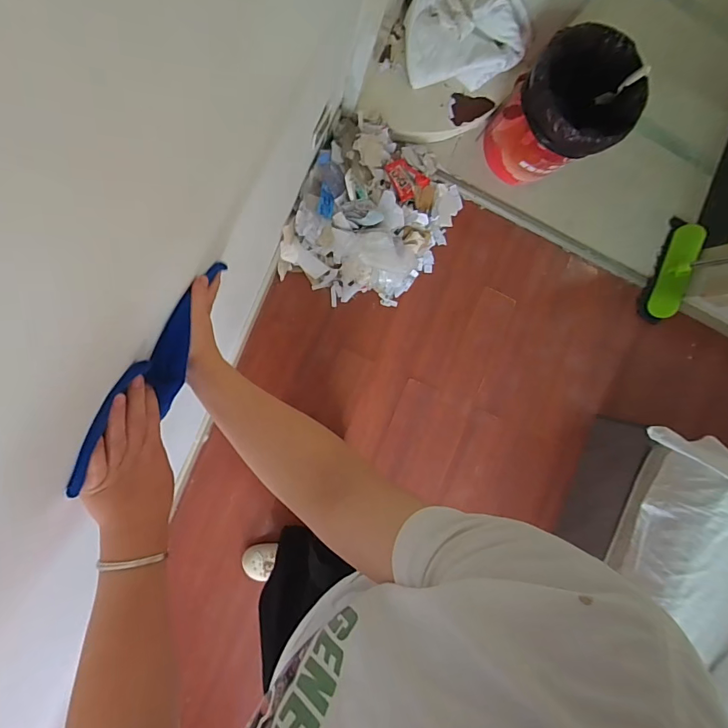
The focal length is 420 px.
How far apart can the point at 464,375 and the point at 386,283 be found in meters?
0.428

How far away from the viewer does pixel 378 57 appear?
1258 millimetres

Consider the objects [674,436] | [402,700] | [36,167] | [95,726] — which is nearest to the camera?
[402,700]

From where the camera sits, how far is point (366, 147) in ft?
3.970

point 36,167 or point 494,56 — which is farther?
point 494,56

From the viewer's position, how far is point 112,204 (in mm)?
472

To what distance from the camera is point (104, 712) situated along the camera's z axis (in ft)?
1.070

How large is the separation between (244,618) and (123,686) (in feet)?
3.533

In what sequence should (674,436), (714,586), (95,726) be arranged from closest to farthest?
(95,726), (714,586), (674,436)

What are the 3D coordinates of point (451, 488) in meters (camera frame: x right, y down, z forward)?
(0.302, 0.429, 1.470)

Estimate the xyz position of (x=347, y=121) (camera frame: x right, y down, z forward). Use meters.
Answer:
(-0.051, -0.754, 1.302)

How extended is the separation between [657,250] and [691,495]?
91.8 cm

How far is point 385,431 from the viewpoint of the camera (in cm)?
143.5

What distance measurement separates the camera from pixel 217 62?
1.525 ft

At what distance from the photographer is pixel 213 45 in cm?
45.3

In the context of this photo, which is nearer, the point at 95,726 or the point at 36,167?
the point at 95,726

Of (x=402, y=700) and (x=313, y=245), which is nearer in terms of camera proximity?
(x=402, y=700)

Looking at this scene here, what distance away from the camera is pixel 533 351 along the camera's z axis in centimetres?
149.6

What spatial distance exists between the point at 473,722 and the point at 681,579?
130.7 centimetres

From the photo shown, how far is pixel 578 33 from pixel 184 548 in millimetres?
1816

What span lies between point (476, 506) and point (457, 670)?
1338 millimetres

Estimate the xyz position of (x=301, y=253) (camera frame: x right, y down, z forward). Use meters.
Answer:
(-0.188, -0.331, 1.260)

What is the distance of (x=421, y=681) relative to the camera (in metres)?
0.228
